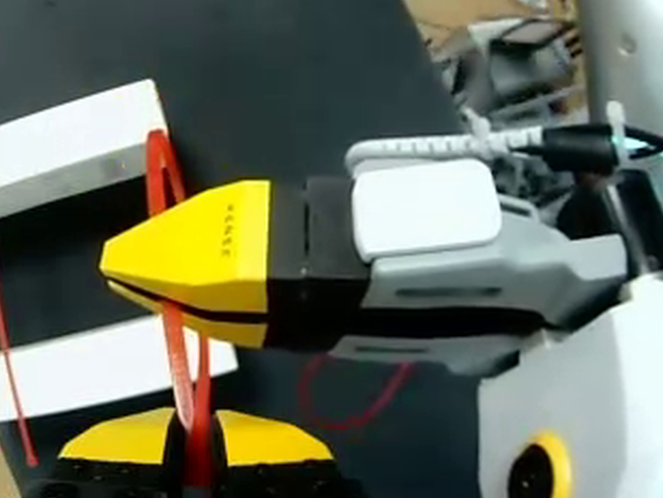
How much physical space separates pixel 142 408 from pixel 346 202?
449 millimetres

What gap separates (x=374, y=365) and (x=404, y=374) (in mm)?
44

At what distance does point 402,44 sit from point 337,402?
1.577ft

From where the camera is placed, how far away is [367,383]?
1.763ft

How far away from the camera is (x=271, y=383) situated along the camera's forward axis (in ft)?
1.646

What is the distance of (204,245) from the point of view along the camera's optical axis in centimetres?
10.0

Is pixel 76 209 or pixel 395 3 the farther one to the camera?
pixel 395 3

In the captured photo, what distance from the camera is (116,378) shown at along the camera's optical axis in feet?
1.143

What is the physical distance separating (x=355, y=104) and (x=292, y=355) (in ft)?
1.042

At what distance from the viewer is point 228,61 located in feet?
1.700

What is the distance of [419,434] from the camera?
0.554m

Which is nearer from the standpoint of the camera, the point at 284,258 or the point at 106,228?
the point at 284,258

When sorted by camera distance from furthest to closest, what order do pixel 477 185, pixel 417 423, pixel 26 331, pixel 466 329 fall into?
pixel 417 423
pixel 26 331
pixel 466 329
pixel 477 185

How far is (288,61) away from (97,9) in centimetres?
26.2

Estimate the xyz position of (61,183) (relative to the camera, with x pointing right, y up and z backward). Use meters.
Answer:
(-0.265, 0.064, -0.390)

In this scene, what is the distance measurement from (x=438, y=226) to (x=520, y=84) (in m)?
1.376

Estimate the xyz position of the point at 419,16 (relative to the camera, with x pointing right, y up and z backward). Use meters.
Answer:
(0.395, 0.885, -1.608)

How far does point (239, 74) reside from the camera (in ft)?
1.708

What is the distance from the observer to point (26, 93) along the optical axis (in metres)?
0.436

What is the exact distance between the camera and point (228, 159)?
0.507 m

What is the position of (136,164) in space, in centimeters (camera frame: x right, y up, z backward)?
(-19.9, 8.8, -43.1)

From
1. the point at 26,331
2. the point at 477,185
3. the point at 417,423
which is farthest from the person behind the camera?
the point at 417,423
